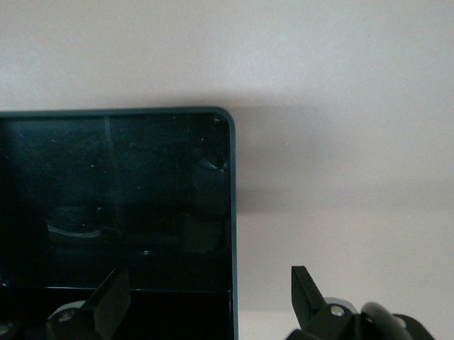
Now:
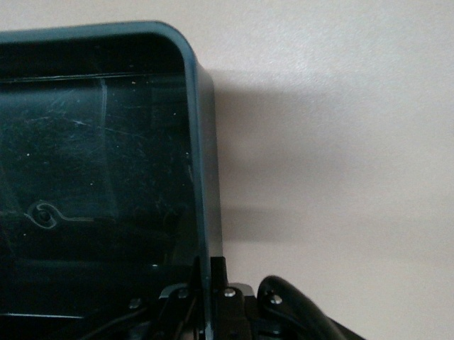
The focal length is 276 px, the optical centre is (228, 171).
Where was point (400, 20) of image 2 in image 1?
[339, 74]
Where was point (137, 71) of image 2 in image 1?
[172, 116]
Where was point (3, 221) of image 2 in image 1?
[76, 225]
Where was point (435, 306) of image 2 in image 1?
[387, 260]
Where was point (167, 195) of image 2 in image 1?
[195, 197]
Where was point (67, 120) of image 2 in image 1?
[123, 150]
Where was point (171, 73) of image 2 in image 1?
[195, 115]
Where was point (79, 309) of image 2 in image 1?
[134, 285]
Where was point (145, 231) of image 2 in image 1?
[180, 224]
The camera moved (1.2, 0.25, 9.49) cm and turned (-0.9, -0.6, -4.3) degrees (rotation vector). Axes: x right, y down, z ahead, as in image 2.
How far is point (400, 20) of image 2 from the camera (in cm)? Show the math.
Same point in image 1: (339, 74)
Lens distortion: small
Corrected for the turn = (339, 74) rotated by (0.9, 0.6, 4.3) degrees = (350, 77)
Disparity in y = 77 - 20 = 57 px
Pixels from centre = 77 - 171 = -94 px
Depth = (focal length * move down - pixels from centre * move ahead) / disparity = (276 * 0.25 - (-94) * 9.49) / 57 = (69 - (-892.06)) / 57 = 961.06 / 57 = 16.9 cm
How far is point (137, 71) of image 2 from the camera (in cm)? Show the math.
Same point in image 1: (172, 116)
Lens distortion: small
Corrected for the turn = (172, 116) rotated by (0.9, 0.6, 4.3) degrees = (179, 108)
Disparity in x = 179 - 137 = 42 px
Pixels from centre = 179 - 228 = -49 px
Depth = (focal length * move right - pixels from centre * move ahead) / disparity = (276 * 1.2 - (-49) * 9.49) / 42 = (331.2 - (-465.01)) / 42 = 796.21 / 42 = 19.0 cm
